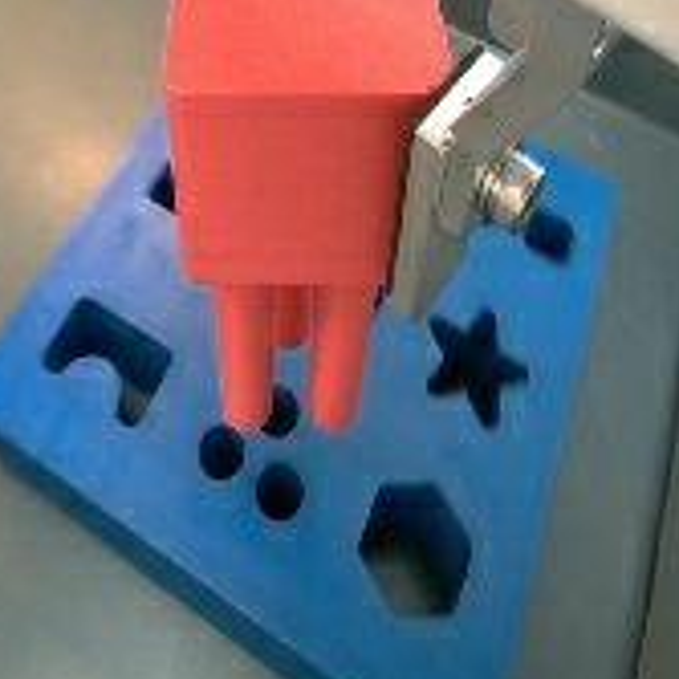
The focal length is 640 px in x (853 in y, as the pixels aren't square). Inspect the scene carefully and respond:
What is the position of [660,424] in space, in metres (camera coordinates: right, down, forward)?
(0.164, 0.033, 0.341)

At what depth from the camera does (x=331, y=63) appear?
11.2cm

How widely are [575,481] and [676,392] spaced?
0.248 feet

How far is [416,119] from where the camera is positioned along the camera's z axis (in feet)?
0.363

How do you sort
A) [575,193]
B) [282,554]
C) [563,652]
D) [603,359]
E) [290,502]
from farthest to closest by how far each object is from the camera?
[603,359] > [575,193] > [563,652] > [290,502] > [282,554]

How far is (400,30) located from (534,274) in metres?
0.205

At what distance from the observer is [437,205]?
0.372ft

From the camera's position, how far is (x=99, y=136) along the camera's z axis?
380 millimetres

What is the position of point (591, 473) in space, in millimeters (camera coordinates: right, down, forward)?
(123, 49, 325)

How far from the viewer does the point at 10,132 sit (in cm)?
37.4

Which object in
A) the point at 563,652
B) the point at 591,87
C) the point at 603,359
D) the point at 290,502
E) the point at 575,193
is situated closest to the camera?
the point at 290,502

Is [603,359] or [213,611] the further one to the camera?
[603,359]

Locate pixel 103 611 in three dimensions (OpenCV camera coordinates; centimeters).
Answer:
(-10.3, 8.9, 27.0)

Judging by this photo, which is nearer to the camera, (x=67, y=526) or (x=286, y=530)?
(x=286, y=530)

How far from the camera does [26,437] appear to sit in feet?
0.806

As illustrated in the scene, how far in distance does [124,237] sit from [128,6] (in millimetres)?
206

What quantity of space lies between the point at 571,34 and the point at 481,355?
216 mm

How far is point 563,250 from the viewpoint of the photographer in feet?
1.076

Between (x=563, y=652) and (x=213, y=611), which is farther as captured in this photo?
(x=563, y=652)

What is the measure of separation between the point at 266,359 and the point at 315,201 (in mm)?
48

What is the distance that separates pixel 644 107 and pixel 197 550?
35.8cm

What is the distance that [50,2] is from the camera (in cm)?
42.6

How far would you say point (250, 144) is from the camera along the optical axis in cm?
11.4
